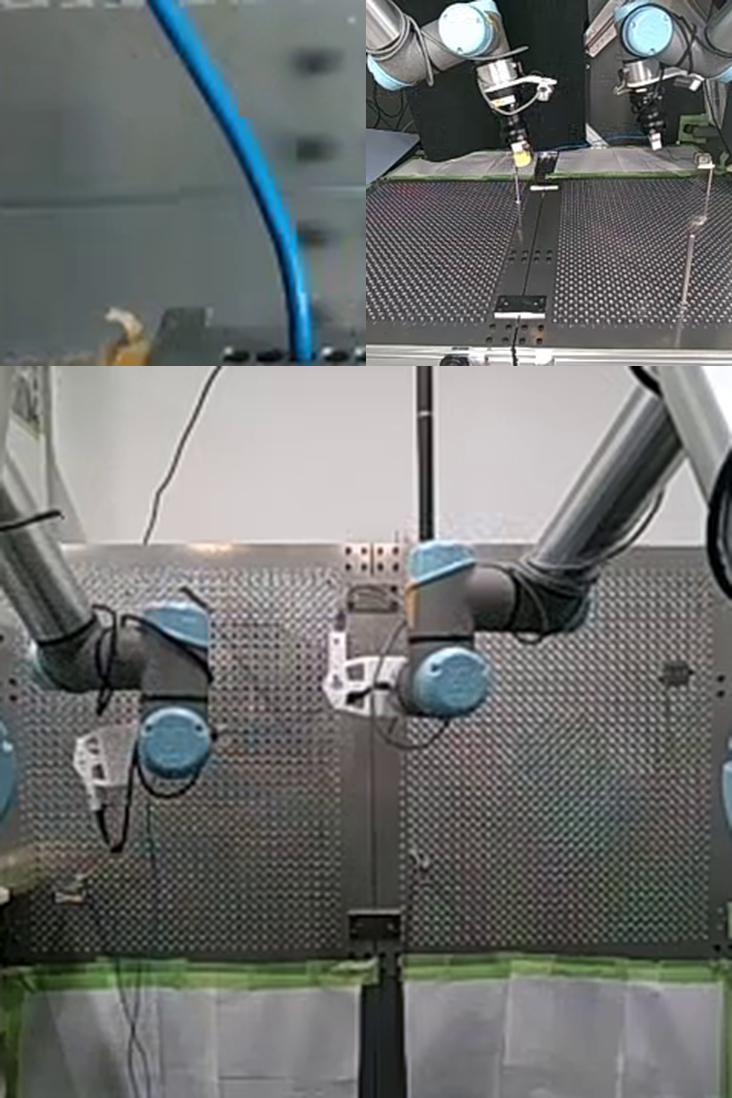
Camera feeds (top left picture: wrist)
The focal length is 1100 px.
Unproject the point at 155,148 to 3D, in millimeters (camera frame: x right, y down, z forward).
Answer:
(-9, -12, 392)

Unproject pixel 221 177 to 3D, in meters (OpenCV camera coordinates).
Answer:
(0.014, -0.002, 0.390)

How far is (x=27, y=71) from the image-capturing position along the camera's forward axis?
0.393m

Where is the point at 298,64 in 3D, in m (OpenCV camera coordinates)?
(0.040, -0.041, 0.382)

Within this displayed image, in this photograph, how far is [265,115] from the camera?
385 millimetres

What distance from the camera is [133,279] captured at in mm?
399

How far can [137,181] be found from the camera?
1.292ft

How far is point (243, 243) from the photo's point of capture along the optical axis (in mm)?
392

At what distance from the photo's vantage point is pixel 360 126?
0.382 m

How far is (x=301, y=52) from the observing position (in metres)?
0.381

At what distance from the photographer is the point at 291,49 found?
381mm

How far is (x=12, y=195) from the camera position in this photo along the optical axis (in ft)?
1.312

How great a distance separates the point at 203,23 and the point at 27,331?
0.127 meters
